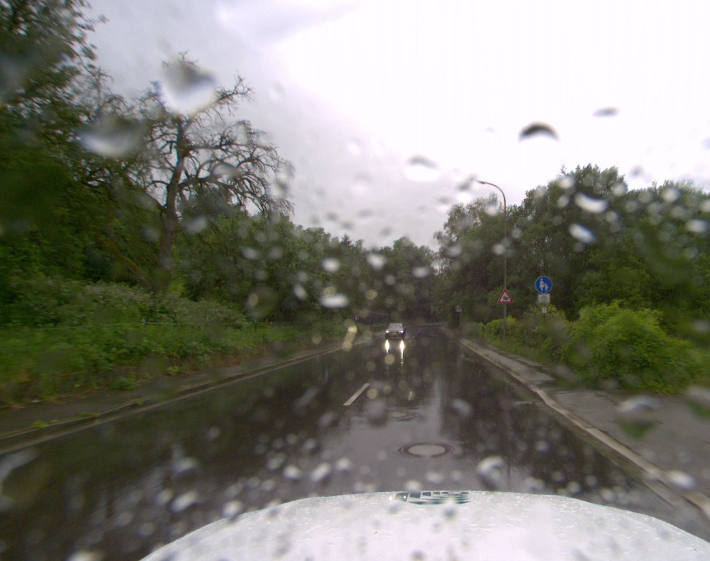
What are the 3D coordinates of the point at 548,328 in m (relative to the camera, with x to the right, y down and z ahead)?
(6.67, 1.60, 14.49)

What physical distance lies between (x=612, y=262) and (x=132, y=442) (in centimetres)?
3064

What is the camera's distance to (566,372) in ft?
36.3

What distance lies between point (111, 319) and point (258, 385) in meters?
7.75

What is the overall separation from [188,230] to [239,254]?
6.16 m

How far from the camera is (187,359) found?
45.9 feet

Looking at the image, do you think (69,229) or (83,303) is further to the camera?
(83,303)

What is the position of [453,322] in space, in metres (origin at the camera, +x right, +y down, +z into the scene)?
(15.78, 6.54, 69.26)

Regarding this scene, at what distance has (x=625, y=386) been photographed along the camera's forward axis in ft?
27.0

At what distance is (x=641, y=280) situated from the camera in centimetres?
2648

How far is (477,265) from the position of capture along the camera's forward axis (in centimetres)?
4339

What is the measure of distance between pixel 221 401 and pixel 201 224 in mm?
7799

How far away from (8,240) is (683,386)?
16.0 metres

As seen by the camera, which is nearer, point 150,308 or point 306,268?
point 150,308

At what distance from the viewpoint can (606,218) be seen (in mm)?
33436

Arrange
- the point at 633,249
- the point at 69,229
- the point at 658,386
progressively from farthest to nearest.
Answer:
the point at 633,249 → the point at 69,229 → the point at 658,386

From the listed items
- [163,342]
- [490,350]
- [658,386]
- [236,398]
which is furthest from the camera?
[490,350]

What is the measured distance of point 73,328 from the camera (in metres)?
11.4

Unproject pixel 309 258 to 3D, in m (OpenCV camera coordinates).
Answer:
(-2.75, -1.38, 31.10)

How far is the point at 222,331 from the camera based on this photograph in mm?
18034

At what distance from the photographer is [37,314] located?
1175 centimetres

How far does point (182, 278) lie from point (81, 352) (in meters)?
14.4

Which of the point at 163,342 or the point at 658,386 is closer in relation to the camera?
the point at 658,386
